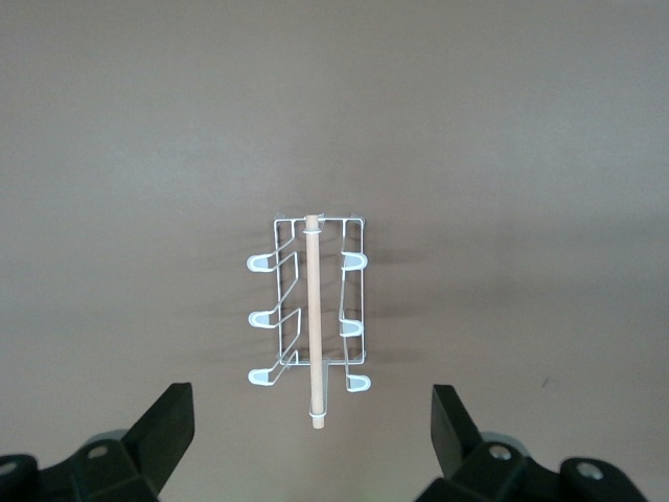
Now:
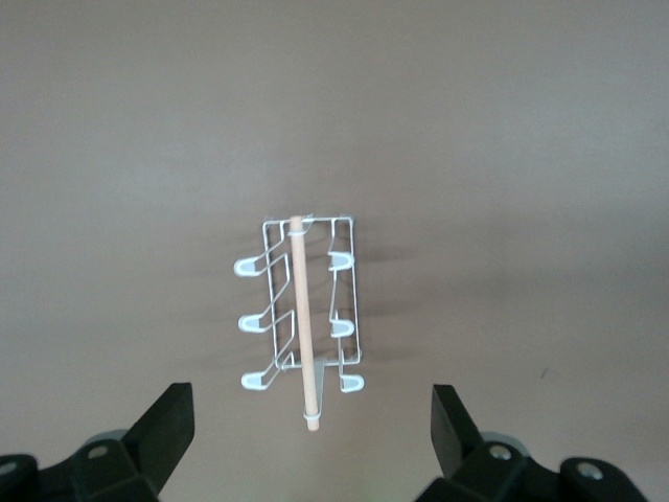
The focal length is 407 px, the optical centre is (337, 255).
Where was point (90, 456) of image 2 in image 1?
on the gripper
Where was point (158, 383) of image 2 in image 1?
[161, 378]
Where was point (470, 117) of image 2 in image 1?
[485, 125]
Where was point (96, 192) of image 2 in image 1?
[109, 182]
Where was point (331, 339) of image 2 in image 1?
[337, 339]
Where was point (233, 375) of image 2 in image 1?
[239, 371]
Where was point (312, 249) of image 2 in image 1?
[322, 248]
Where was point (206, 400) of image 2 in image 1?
[208, 394]
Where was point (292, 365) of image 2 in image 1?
[296, 363]
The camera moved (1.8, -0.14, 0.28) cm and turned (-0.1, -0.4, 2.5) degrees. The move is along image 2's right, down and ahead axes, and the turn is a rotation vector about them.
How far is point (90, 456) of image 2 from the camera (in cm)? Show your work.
In image 1: it moves with the camera, so can't triangulate
Depth by eye ≈ 10.2 cm
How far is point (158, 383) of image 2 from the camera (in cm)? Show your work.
In image 1: (161, 378)
Lens distortion: small
Without the rotation = (161, 378) rotated by (0.1, 0.4, -2.5) degrees = (170, 384)
Shift in x = 170 - 158 = 12 px
Pixels from centre = 170 - 337 = -167 px
Depth = (focal length × move right - pixels from centre × move ahead) / shift = (407 × 1.8 - (-167) × 0.28) / 12 = (732.6 - (-46.76)) / 12 = 779.36 / 12 = 64.9 cm
